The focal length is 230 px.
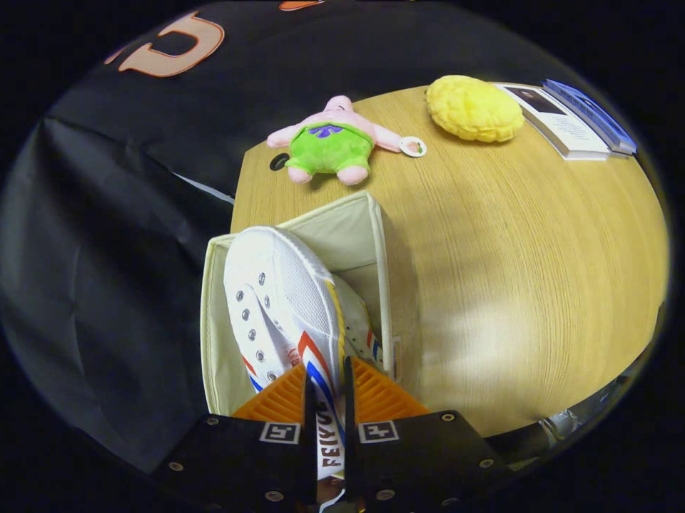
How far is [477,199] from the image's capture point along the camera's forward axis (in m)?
0.300

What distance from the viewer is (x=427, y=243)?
1.048ft

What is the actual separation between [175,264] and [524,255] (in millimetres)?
961

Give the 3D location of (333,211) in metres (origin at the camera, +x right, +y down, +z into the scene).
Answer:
(-0.007, -0.044, 0.194)

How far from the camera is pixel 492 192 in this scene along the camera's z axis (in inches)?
11.41

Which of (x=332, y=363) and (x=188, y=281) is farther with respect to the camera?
(x=188, y=281)

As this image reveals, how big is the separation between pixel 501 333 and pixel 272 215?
48.1cm

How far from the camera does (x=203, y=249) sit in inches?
31.95

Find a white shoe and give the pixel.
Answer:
(285, 299)

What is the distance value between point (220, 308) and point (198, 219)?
29.63 inches

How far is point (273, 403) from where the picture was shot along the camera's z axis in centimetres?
8.6

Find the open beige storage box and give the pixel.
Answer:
(377, 242)

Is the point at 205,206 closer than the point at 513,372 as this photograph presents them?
No

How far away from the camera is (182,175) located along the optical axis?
0.766 metres

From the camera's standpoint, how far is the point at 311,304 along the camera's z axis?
0.133m

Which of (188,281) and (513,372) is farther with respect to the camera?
(188,281)

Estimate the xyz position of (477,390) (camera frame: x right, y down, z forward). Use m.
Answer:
(0.185, 0.203, 0.225)

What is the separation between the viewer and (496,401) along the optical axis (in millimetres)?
203

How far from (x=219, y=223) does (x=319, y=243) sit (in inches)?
33.83
